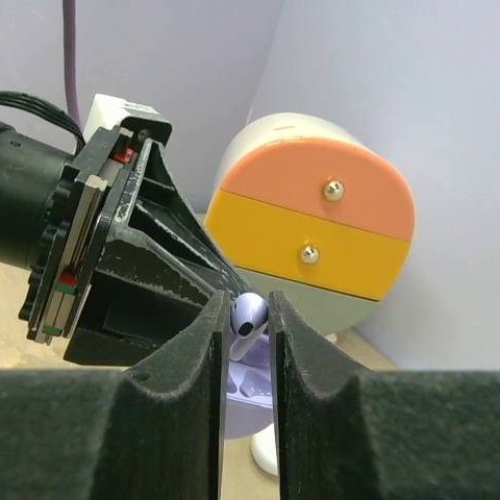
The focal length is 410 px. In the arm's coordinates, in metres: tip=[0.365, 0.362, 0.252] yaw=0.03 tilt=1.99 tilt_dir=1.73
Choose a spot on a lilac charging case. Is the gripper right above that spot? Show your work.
Lilac charging case: pixel (249, 414)
Where the gripper would land: (249, 299)
Gap right in the picture ≈ 0.015 m
Gap up in the picture ≈ -0.005 m
Picture right, in the arm's axes = (cos(yaw), sin(yaw)) = (cos(0.03), sin(0.03)) = (1.000, 0.030)
Picture up, in the arm's axes = (-sin(yaw), cos(yaw)) = (-0.030, 1.000)
Move = gap right × picture right + gap up × picture up = 0.015 × (1.000, 0.030) + (-0.005) × (-0.030, 1.000) = (0.015, -0.005) m
Goal = tip + move = (0.365, 0.362) + (0.015, -0.005) = (0.380, 0.357) m
Distance to move = √(0.015² + (-0.005)²) = 0.016 m
Lined up (within 0.02 m)? 0.016 < 0.02, so yes
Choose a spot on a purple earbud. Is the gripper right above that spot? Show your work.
Purple earbud: pixel (249, 317)
Where the gripper would land: (249, 299)
Gap right in the picture ≈ 0.001 m
Gap up in the picture ≈ -0.011 m
Picture right, in the arm's axes = (cos(yaw), sin(yaw)) = (cos(0.03), sin(0.03)) = (1.000, 0.030)
Picture up, in the arm's axes = (-sin(yaw), cos(yaw)) = (-0.030, 1.000)
Move = gap right × picture right + gap up × picture up = 0.001 × (1.000, 0.030) + (-0.011) × (-0.030, 1.000) = (0.001, -0.011) m
Goal = tip + move = (0.365, 0.362) + (0.001, -0.011) = (0.366, 0.351) m
Distance to move = √(0.001² + (-0.011)²) = 0.011 m
Lined up (within 0.02 m)? 0.011 < 0.02, so yes
